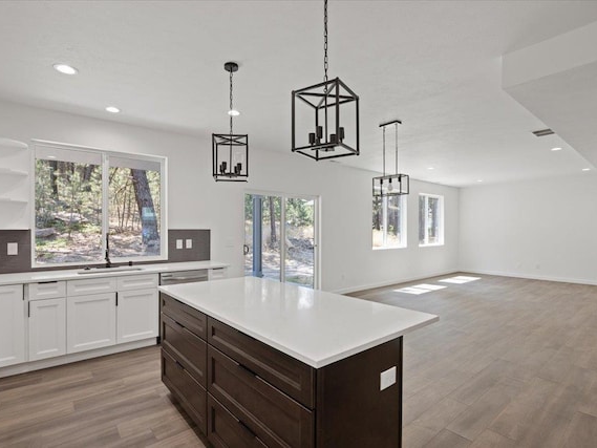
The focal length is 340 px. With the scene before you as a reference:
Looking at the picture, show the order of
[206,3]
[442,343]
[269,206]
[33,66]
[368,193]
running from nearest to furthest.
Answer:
[206,3] < [33,66] < [442,343] < [269,206] < [368,193]

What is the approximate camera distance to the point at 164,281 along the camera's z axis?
392cm

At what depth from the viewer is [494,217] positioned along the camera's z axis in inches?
382

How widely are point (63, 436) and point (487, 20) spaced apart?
386cm

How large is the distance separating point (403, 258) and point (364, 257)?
157 cm

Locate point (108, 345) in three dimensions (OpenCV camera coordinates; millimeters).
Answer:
(-2057, 1317, 3573)

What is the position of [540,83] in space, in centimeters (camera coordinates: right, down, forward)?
(175, -102, 248)

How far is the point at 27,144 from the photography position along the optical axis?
352 cm

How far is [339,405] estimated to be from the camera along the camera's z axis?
143 centimetres

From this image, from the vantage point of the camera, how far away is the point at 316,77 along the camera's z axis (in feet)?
9.52

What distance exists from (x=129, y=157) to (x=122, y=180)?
0.32 meters

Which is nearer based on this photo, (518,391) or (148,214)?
(518,391)

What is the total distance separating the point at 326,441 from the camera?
137 centimetres

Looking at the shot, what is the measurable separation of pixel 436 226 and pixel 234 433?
928 centimetres

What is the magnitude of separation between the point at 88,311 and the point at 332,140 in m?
3.26

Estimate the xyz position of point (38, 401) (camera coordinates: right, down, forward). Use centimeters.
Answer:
(-212, 145, 268)

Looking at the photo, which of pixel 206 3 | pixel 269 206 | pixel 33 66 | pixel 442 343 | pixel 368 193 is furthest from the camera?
pixel 368 193

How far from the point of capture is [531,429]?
241 cm

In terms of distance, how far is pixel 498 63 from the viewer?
2.66 m

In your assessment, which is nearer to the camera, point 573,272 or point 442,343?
point 442,343

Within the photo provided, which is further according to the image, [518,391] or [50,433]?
[518,391]

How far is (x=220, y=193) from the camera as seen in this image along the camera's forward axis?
499 cm

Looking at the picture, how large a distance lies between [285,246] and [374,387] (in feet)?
14.7
